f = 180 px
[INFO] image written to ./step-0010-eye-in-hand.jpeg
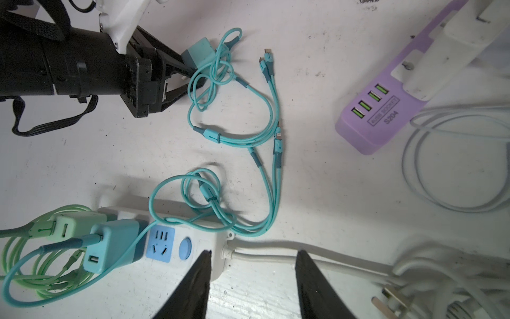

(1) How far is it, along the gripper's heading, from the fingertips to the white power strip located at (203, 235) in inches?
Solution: 2.9
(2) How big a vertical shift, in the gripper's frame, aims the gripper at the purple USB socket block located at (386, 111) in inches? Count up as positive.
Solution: 1.9
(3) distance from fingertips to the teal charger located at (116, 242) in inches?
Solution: 6.2
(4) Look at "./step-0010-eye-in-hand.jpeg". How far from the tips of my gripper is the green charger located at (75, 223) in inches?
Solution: 8.0
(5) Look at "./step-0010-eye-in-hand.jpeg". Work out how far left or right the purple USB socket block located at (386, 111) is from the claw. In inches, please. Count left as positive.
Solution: -5.0
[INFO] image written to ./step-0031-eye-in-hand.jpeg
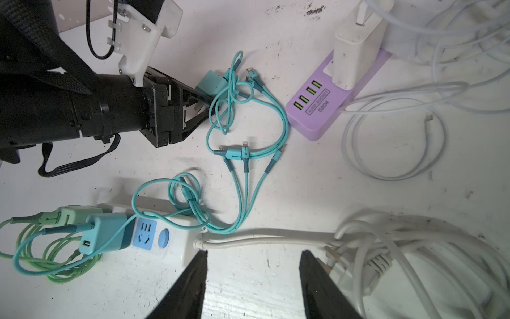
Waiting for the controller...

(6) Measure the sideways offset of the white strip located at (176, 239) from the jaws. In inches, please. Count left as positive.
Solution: 3.6
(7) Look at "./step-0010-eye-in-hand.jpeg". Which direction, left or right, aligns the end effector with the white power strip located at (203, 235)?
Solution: left
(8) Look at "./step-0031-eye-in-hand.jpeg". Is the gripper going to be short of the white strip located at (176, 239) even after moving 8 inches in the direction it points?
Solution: no
